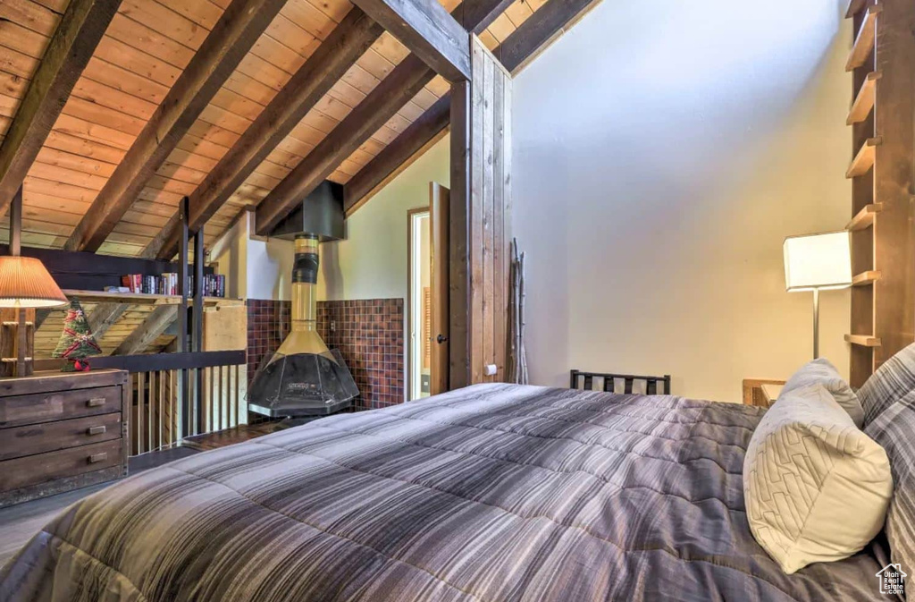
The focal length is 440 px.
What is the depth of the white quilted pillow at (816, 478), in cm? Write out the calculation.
Endpoints: (819, 383), (819, 563)
Real size ≈ 26.2 cm
Apparent size = 563 - 383 = 180 px
Depth = focal length × real size / apparent size = 440 × 26.2 / 180 = 64.0 cm
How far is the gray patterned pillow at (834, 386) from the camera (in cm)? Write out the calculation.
Endpoints: (781, 389), (863, 419)
Real size ≈ 21.7 cm
Apparent size = √((863 - 781)² + (419 - 389)²) = 87 px
Depth = focal length × real size / apparent size = 440 × 21.7 / 87 = 109.7 cm
